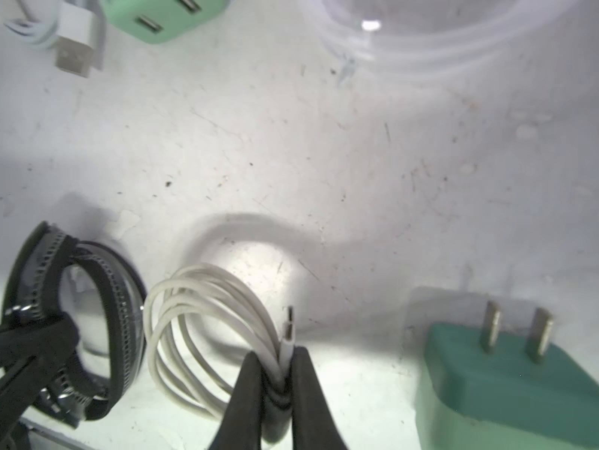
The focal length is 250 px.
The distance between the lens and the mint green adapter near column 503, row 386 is eight centimetres.
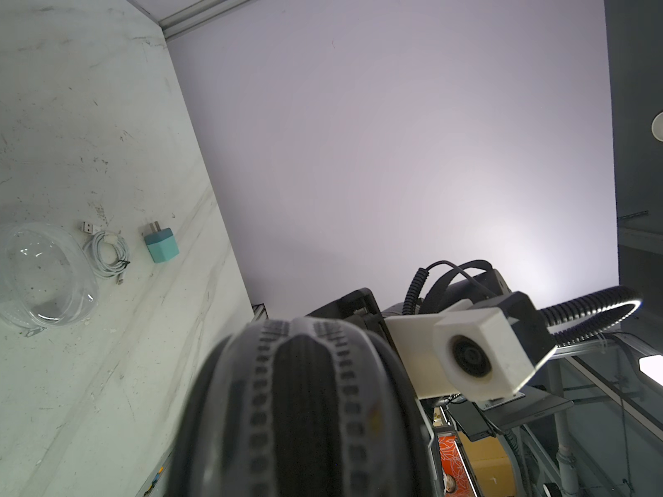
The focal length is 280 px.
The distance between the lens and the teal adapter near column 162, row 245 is forty-four centimetres.
